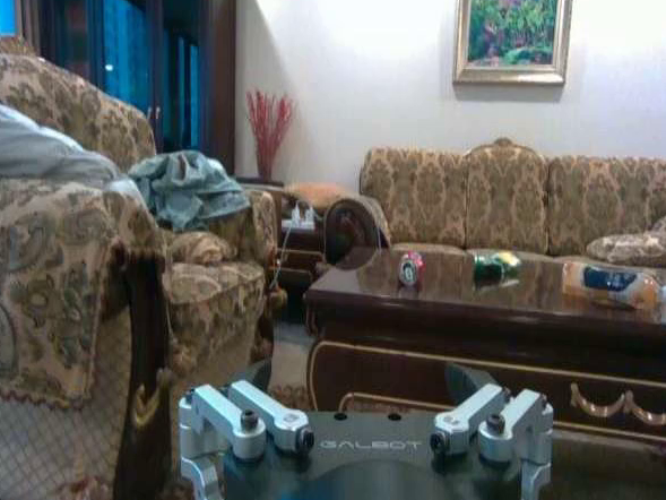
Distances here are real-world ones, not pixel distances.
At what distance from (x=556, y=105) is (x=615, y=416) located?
2394mm

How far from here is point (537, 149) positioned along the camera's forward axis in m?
2.722

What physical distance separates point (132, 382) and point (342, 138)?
2.343 metres

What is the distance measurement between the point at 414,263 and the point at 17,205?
2.865ft

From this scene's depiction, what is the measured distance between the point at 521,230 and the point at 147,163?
224.1cm

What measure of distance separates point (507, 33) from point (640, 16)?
0.874 metres

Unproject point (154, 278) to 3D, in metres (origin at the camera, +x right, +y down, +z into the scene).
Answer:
(-0.441, 0.053, 0.915)

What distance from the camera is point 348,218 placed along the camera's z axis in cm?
210.9

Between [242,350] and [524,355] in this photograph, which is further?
[242,350]

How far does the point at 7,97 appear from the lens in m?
1.154

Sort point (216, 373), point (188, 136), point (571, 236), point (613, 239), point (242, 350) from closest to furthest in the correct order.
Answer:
point (216, 373) < point (242, 350) < point (613, 239) < point (571, 236) < point (188, 136)

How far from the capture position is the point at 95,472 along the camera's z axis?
2.907 ft

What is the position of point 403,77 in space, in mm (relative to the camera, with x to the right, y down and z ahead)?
(553, -1019, 2869)

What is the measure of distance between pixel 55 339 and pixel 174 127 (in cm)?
244.9

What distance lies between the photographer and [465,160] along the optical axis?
259.4cm

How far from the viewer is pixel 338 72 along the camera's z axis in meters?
2.954

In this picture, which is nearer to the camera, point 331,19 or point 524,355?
point 524,355

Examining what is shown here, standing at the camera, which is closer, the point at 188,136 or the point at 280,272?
the point at 280,272

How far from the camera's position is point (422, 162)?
2616mm

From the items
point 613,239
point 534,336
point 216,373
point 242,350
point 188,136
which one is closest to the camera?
point 534,336

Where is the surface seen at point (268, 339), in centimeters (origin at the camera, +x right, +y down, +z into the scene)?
(-29.4, 30.7, 168.7)

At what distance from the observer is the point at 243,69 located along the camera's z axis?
10.139 ft

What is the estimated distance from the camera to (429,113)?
9.365 feet
